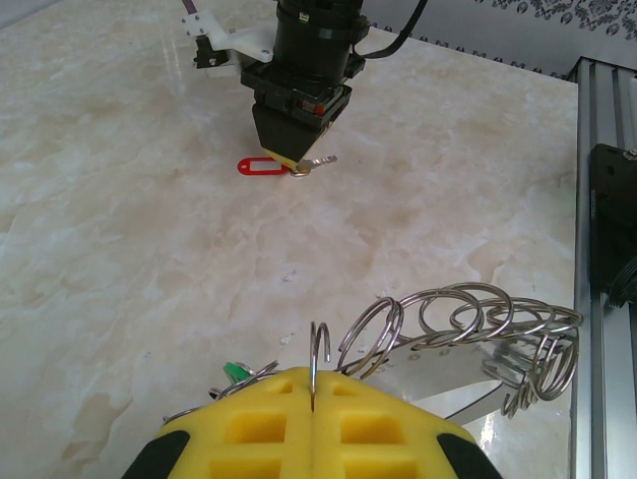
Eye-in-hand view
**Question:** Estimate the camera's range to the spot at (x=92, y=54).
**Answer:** 48.2 cm

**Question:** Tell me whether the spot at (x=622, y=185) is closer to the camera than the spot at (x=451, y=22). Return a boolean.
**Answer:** True

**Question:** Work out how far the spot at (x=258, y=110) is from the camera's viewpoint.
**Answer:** 32.0 cm

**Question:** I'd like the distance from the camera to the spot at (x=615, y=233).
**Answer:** 36.1 cm

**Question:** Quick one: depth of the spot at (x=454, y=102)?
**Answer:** 48.4 cm

